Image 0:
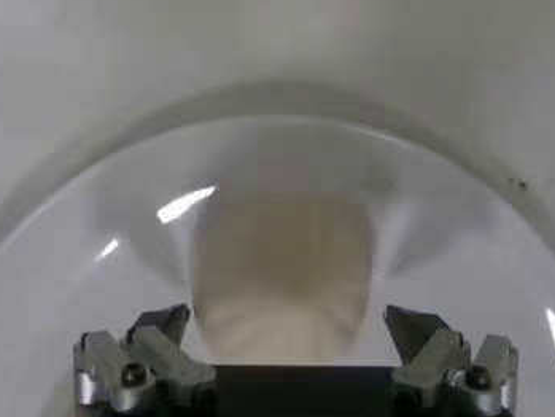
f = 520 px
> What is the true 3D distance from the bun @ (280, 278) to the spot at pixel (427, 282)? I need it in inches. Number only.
2.8
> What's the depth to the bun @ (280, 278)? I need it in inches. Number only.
9.7
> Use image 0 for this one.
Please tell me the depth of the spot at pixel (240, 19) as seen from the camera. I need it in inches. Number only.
9.9
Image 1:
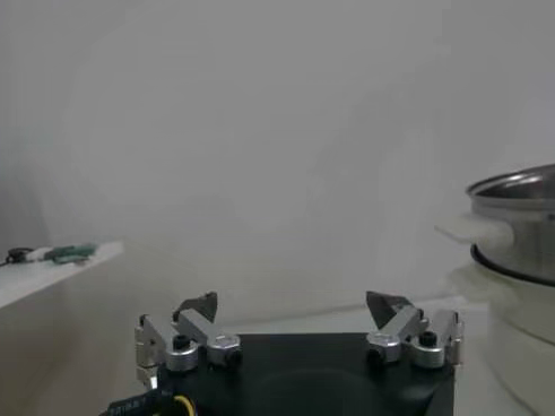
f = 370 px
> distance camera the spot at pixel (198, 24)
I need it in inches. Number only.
26.5
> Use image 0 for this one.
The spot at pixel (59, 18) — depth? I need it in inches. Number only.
9.7
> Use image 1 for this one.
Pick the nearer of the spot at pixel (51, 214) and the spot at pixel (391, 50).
spot at pixel (391, 50)
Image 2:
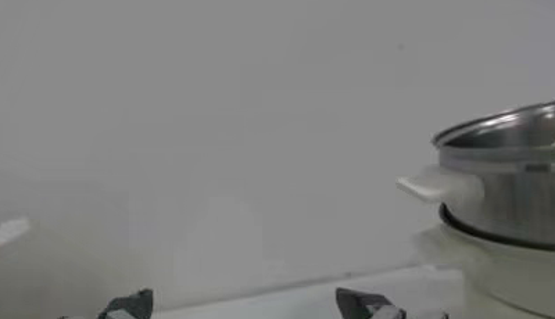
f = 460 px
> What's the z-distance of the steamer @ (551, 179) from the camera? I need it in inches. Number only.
12.5
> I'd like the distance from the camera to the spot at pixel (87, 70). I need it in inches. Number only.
26.9
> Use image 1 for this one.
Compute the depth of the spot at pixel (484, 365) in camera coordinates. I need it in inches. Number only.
17.5
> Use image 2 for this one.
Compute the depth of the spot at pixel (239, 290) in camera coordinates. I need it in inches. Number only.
28.5
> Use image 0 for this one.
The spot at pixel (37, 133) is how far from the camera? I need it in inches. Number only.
9.6
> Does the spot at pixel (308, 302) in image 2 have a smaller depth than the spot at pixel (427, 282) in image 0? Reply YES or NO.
NO.
